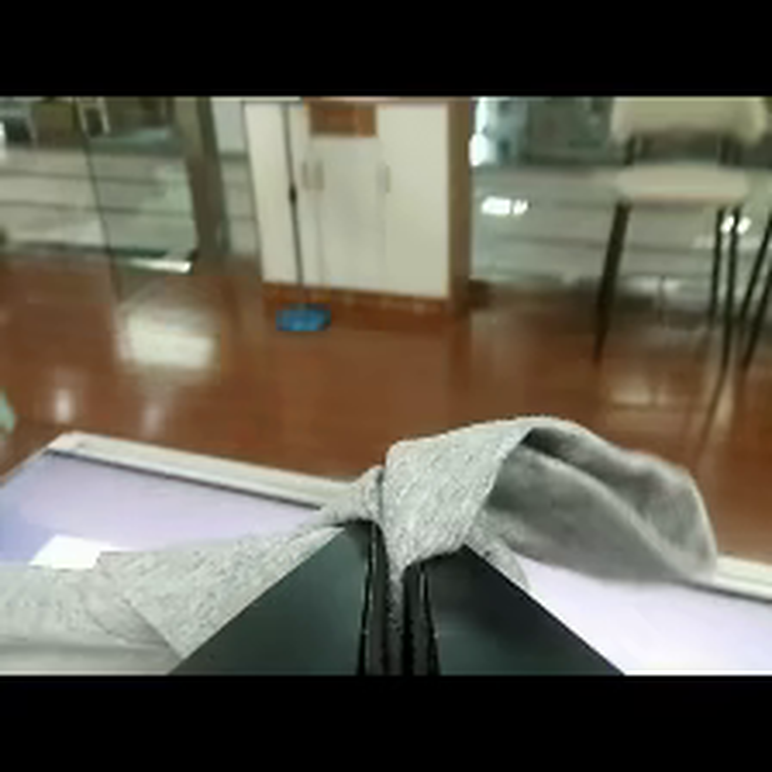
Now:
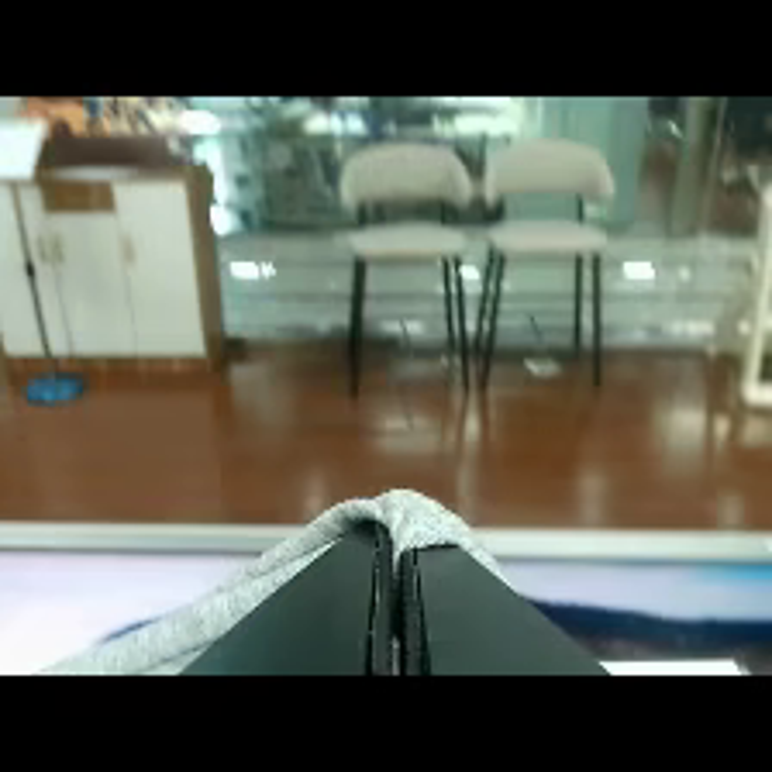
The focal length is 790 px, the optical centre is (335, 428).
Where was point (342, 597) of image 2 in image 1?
on the gripper
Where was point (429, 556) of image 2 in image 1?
on the gripper
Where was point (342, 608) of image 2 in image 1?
on the gripper
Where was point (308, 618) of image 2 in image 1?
on the gripper
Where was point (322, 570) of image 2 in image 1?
on the gripper
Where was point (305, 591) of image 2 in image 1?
on the gripper
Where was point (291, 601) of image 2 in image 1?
on the gripper
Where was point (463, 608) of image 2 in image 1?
on the gripper
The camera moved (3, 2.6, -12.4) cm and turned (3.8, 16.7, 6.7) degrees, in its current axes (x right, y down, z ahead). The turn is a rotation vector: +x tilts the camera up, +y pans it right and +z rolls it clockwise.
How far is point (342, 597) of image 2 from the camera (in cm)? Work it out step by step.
In image 1: it moves with the camera, so can't triangulate
Depth by eye ~ 12.7 cm
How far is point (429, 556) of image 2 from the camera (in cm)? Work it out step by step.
In image 1: it moves with the camera, so can't triangulate
Depth by eye ~ 14.5 cm
